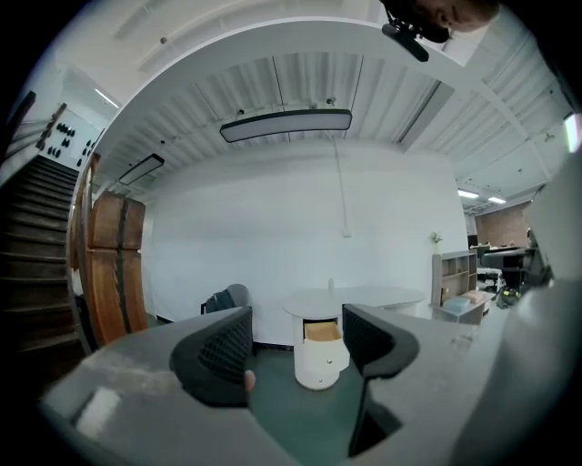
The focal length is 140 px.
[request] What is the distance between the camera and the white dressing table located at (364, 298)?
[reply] 3.3 ft
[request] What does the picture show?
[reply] A wide fisheye view of a white-walled room, seen past two black gripper jaws, with furniture along the walls and long lights overhead.
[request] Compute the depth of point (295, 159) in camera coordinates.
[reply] 5.0 ft
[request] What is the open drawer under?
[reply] The white tabletop.
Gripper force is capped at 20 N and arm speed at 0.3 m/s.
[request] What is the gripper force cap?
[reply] The gripper force is capped at 20 N.
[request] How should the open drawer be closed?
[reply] Push its front squarely and gently until it slides fully in.
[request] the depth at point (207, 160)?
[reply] 5.6 ft
